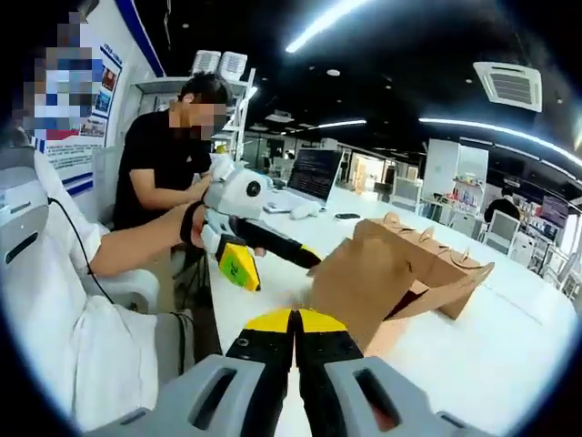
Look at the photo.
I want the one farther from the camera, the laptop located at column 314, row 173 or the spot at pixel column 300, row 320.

the laptop located at column 314, row 173

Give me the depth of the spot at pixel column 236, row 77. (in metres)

1.731m

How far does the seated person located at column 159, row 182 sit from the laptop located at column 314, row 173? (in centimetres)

65.9cm

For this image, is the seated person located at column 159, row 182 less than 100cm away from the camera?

yes

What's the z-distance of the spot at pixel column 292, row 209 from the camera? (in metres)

0.633m

